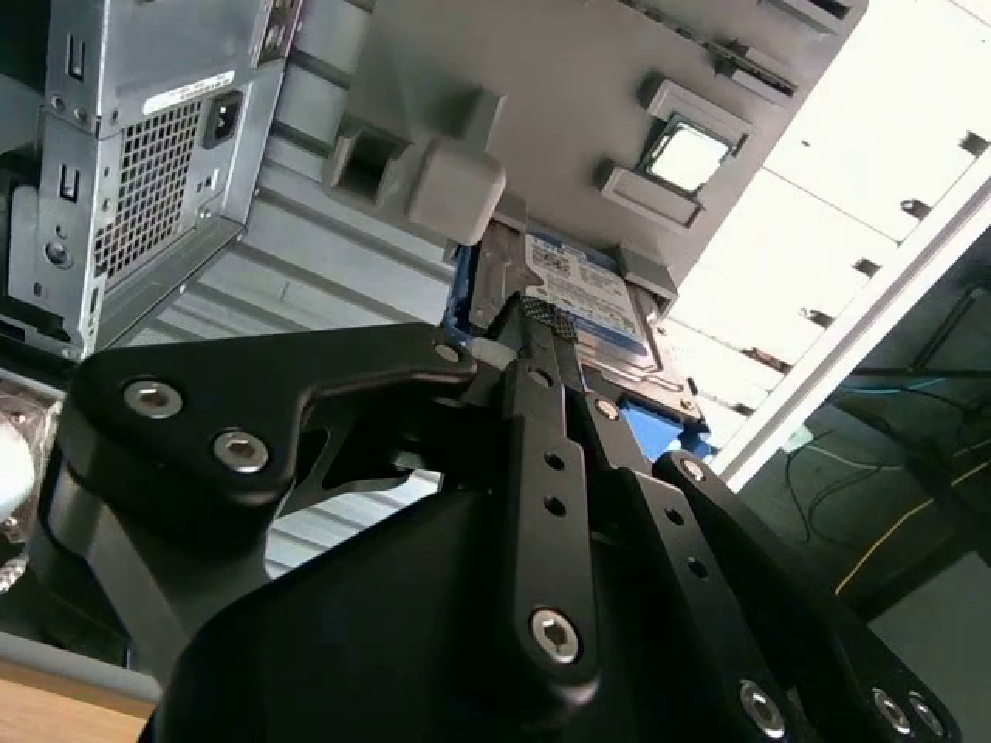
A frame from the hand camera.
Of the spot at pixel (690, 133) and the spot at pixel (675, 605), the spot at pixel (675, 605) is higher.
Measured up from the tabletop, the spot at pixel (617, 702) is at 31.7cm.
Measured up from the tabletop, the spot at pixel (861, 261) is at 0.0cm.
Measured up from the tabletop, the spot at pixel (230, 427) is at 29.7cm.
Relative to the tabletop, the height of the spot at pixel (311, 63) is 0.0cm.
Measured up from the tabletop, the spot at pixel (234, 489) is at 30.6cm.
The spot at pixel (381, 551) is 30.5cm above the tabletop.
